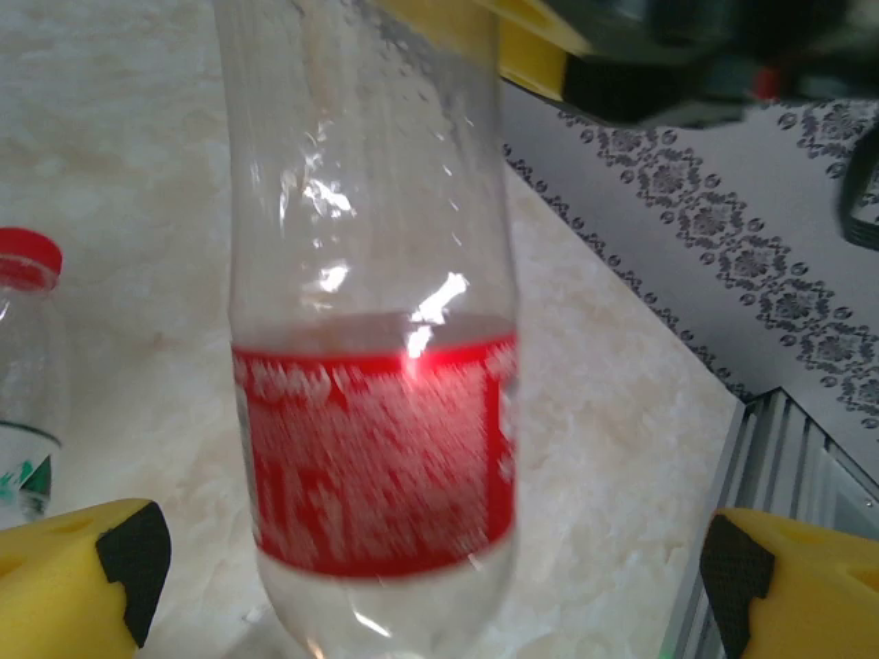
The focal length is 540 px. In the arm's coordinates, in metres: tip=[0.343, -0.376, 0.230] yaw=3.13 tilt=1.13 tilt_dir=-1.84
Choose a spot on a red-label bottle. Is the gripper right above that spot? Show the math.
Red-label bottle: at (372, 468)
Spot straight below the gripper: (418, 539)
Error right in the image ≈ -0.012 m
Error up in the image ≈ 0.010 m
Image right, in the arm's axes = (cos(yaw), sin(yaw)) = (cos(3.13), sin(3.13)) = (-1.000, 0.012)
Image up, in the arm's axes = (-sin(yaw), cos(yaw)) = (-0.012, -1.000)
Move = error right × image right + error up × image up = -0.012 × (-1.000, 0.012) + 0.010 × (-0.012, -1.000) = (0.012, -0.010) m
Goal = tip + move = (0.343, -0.376) + (0.012, -0.010) = (0.355, -0.386) m
Length of the move = √(0.012² + (-0.010)²) = 0.016 m
Lined up (within 0.02 m)? 0.016 < 0.02, so yes
